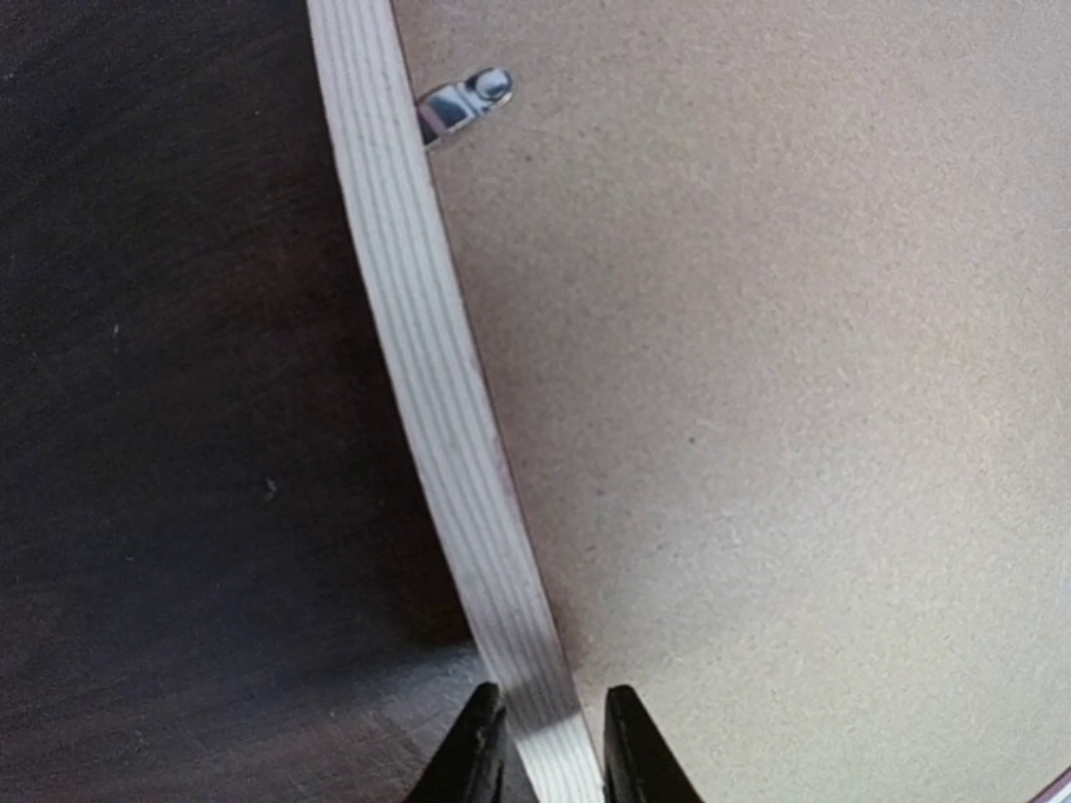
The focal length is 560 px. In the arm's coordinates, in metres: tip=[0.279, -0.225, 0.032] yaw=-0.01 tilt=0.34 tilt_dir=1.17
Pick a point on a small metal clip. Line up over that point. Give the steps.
Small metal clip: pixel (452, 107)
Where the gripper would land: (554, 706)
Offset right in the image ~ -0.017 m
Offset up in the image ~ 0.107 m
Image right, in the arm's axes = (cos(yaw), sin(yaw)) = (cos(-0.01), sin(-0.01)) = (1.000, -0.010)
Image up, in the arm's axes = (-sin(yaw), cos(yaw)) = (0.010, 1.000)
Move = offset right * image right + offset up * image up = -0.017 * (1.000, -0.010) + 0.107 * (0.010, 1.000) = (-0.016, 0.107) m
Goal = tip + move = (0.279, -0.225) + (-0.016, 0.107) = (0.263, -0.118) m
Distance to move = sqrt((-0.016)**2 + 0.107**2) = 0.108 m
Lined up before moving (within 0.02 m)? 0.108 >= 0.02, so no
